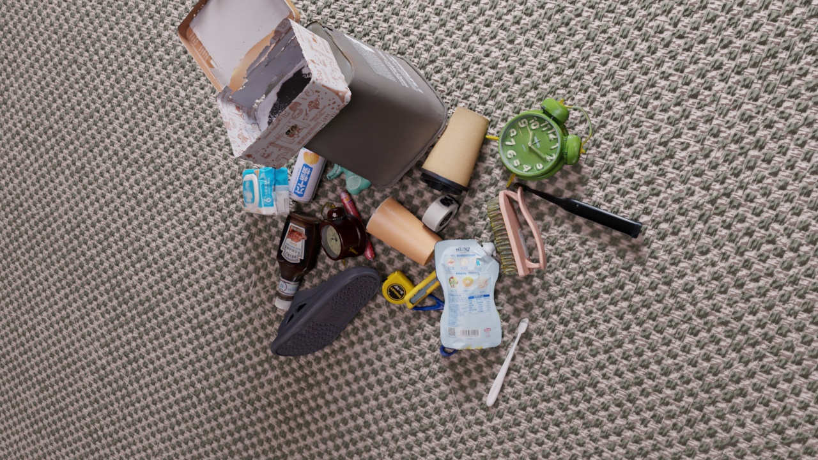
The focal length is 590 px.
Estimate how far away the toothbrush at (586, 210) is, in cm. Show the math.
Opposite edges: (515, 187), (641, 231)
Real span across the line of sight ≈ 21.6 cm
Span in pixels = √((641 − 515)² + (231 − 187)²) = 133 px
Depth = focal length × real span ÷ span in pixels = 590 × 21.6 ÷ 133 = 95.8 cm
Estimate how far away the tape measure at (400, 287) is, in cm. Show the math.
Opposite edges: (404, 273), (387, 301)
Real span across the line of sight ≈ 5.9 cm
Span in pixels = √((404 − 387)² + (301 − 273)²) = 33 px
Depth = focal length × real span ÷ span in pixels = 590 × 5.9 ÷ 33 = 105.5 cm
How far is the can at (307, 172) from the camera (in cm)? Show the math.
Opposite edges: (314, 152), (297, 201)
Real span across the line of sight ≈ 9.9 cm
Span in pixels = √((314 − 297)² + (201 − 152)²) = 52 px
Depth = focal length × real span ÷ span in pixels = 590 × 9.9 ÷ 52 = 112.3 cm
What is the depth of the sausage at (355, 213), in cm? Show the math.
Opposite edges: (343, 190), (372, 259)
Real span across the line of sight ≈ 14.4 cm
Span in pixels = √((372 − 343)² + (259 − 190)²) = 75 px
Depth = focal length × real span ÷ span in pixels = 590 × 14.4 ÷ 75 = 113.3 cm
